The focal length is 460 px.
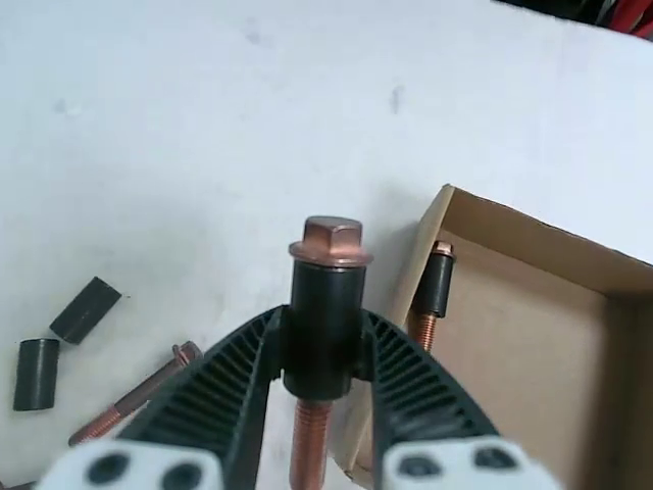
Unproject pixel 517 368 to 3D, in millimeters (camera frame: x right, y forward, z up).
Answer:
(105, 268, -71)

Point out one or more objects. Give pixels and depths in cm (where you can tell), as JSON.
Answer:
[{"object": "cardboard box", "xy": [532, 250], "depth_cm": 27.4}, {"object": "sleeve", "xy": [323, 307], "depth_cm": 11.7}, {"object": "bolt", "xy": [327, 239]}]

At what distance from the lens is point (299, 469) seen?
134 mm

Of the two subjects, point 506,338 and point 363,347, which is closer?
point 363,347

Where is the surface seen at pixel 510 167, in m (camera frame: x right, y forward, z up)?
(0.121, 0.319, 0.054)

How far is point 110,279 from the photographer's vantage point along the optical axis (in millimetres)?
270

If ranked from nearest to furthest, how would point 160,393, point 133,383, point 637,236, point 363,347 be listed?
point 160,393, point 363,347, point 133,383, point 637,236

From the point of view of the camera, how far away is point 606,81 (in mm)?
357

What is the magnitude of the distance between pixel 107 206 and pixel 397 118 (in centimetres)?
20.0

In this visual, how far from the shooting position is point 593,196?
316 millimetres

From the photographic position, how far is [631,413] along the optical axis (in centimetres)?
25.7

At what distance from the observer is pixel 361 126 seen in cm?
32.2

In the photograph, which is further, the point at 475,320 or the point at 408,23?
the point at 408,23

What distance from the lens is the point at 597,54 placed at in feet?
1.21

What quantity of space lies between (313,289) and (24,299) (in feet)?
0.74

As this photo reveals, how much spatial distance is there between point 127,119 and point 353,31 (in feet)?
0.59

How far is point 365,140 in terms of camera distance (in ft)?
1.04

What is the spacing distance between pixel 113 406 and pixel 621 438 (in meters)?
0.28
